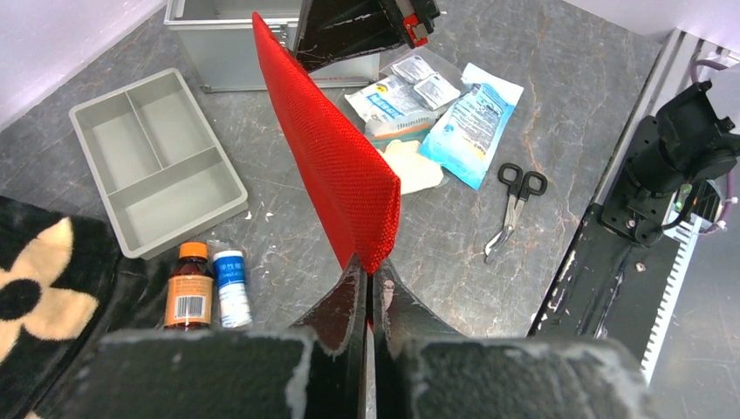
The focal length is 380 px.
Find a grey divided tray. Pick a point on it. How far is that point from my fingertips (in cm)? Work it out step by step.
Where the fingertips would meet: at (371, 258), depth ≈ 14.9 cm
Grey divided tray: at (170, 188), depth ≈ 47.1 cm
Ahead = object depth - fingertip depth = 47.1 - 14.9 = 32.2 cm
Right of the fingertips ≈ -25.6 cm
Down from the fingertips ≈ -4.7 cm
Straight-line distance = √(ahead² + right² + down²) = √(32.2² + (-25.6)² + (-4.7)²) = 41.4 cm
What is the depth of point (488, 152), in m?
0.505
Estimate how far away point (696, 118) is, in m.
0.381
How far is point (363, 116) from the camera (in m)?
0.503
